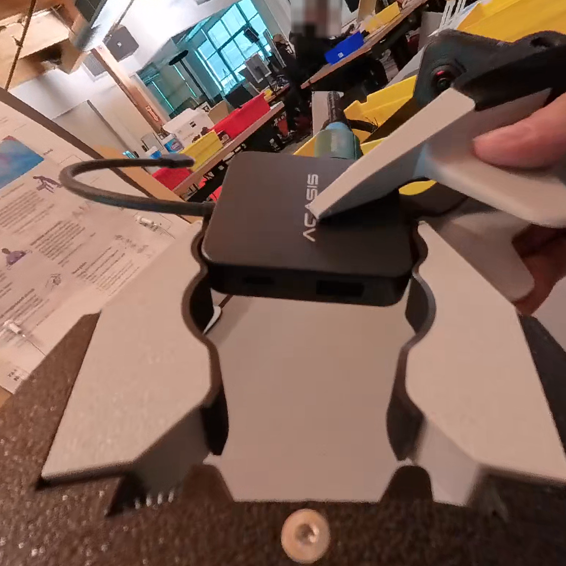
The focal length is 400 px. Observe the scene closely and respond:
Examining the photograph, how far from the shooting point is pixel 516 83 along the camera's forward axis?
129mm

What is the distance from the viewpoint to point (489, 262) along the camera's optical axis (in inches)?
5.66

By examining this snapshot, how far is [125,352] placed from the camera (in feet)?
0.277

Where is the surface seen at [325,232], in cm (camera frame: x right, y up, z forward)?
(1.4, 1.6, 11.7)

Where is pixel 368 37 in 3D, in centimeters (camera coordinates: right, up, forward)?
(77.8, 218.4, 336.5)

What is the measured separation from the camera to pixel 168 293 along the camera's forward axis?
0.328 ft

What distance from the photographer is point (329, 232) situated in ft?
0.383

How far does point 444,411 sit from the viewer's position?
2.72 inches

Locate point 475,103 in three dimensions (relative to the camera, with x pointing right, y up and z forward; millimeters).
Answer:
(64, 59, 123)

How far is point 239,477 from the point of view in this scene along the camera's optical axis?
0.334 meters

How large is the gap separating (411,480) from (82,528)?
4.7cm

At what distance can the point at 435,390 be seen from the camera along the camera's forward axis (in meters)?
0.073

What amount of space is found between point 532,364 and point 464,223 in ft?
0.299

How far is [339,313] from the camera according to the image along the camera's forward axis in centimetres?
42.2
